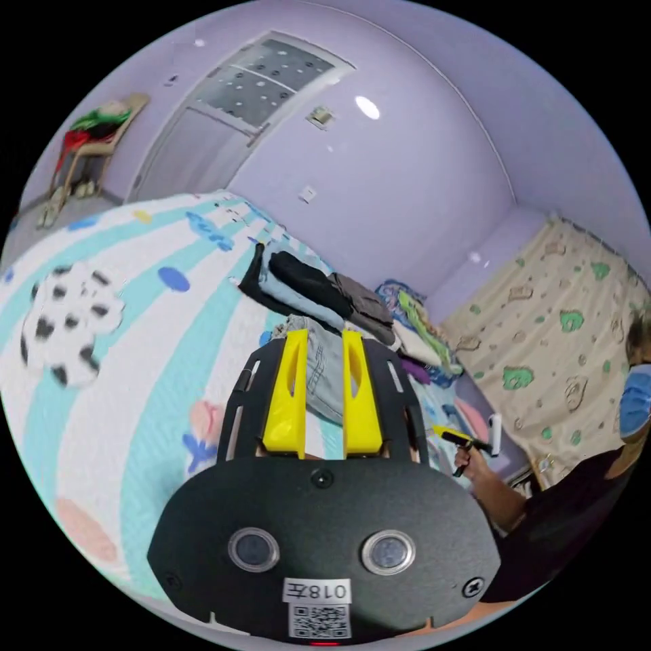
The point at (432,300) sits 2.2 m from the camera.
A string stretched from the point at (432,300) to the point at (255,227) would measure 2.2 m.
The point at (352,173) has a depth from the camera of 1.3 m.
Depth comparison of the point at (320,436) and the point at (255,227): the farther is the point at (255,227).
